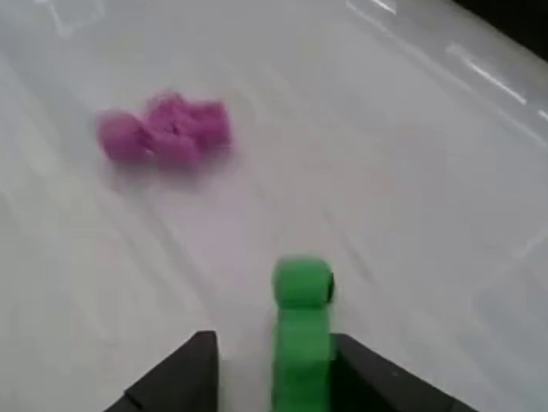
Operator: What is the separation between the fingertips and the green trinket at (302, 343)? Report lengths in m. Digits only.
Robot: 0.007
